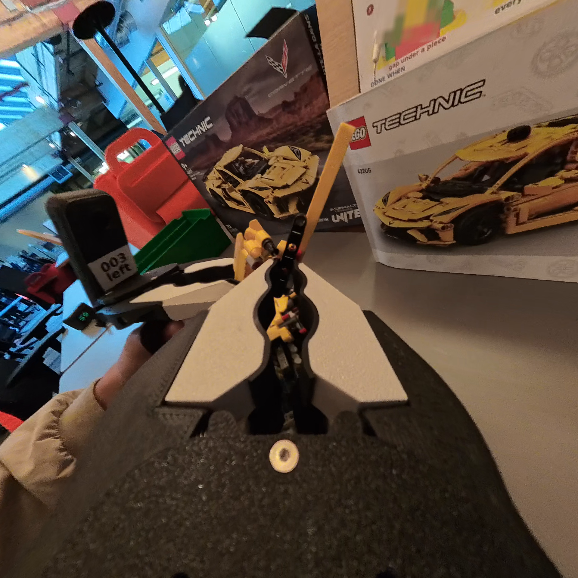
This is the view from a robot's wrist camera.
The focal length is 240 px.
Compute the depth of the yellow beam at [328, 178] in camera coordinates.

5.4 in

What depth does the camera see the black beam at [292, 243] at?

5.6 in

Looking at this photo, is the red container at [141, 181] farther from the camera than the product box at [259, 150]? Return a boolean.

True

How far does the camera sit from the spot at [444, 357]?

8.6 in

Which is closer to the camera if you compare the spot at [11, 13] and the spot at [14, 196]?

The spot at [11, 13]

I want the depth gap: how far behind the spot at [535, 185] is the green bin at [187, 237]?

15.2 in

I want to know how far the spot at [60, 385] is from the camera.

24.0 in

